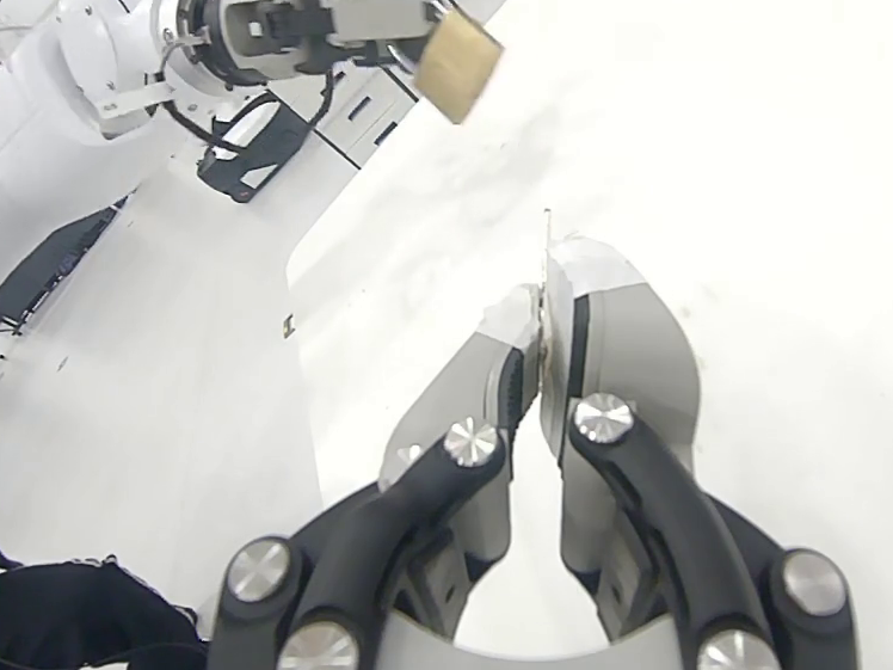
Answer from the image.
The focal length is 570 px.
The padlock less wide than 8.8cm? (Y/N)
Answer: Y
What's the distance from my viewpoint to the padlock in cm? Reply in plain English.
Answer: Along the camera's viewing axis, the padlock is 28.0cm out.
